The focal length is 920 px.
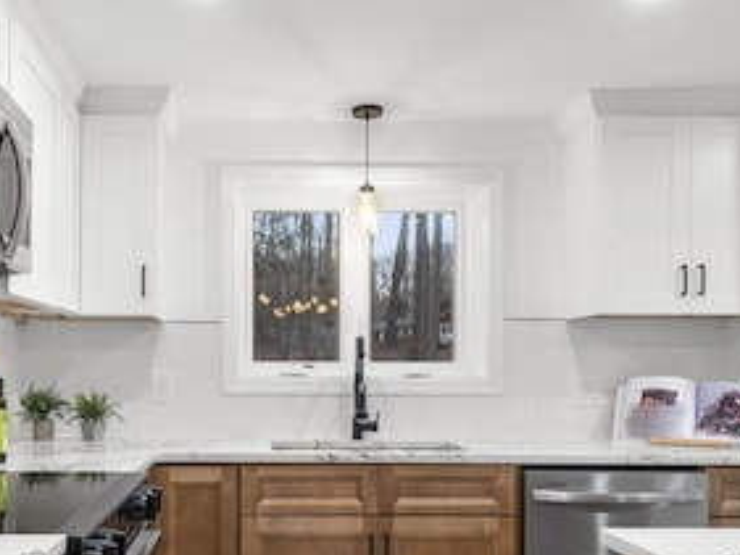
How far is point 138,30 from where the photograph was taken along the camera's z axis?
2.89 metres

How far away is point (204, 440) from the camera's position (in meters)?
3.61

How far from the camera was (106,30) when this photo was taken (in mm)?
2875

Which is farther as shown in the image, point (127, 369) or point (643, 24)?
point (127, 369)

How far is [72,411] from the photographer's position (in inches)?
140

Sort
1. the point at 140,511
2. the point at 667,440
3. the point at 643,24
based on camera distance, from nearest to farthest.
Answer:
the point at 140,511
the point at 643,24
the point at 667,440

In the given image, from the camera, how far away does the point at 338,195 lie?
392 cm

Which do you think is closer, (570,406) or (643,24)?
(643,24)

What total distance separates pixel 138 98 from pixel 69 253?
26.1 inches

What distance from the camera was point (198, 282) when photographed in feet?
12.4

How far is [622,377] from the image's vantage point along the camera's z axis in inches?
154

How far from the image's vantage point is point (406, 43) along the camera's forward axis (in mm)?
3077

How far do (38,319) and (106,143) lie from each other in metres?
0.77

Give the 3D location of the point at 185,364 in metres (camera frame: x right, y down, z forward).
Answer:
(-0.77, 0.36, 3.73)

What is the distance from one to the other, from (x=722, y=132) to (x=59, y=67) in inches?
96.4

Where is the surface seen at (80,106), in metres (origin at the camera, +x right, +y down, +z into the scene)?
(-1.08, -0.63, 3.39)

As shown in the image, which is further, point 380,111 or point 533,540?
point 380,111

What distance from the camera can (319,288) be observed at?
3.91 m

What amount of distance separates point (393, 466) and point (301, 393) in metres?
0.79

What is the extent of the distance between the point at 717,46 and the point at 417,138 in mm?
1196

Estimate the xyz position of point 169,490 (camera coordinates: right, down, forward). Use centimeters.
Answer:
(-67, 71, 296)

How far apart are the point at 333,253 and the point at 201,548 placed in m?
1.45

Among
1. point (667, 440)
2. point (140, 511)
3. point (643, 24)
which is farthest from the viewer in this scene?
point (667, 440)
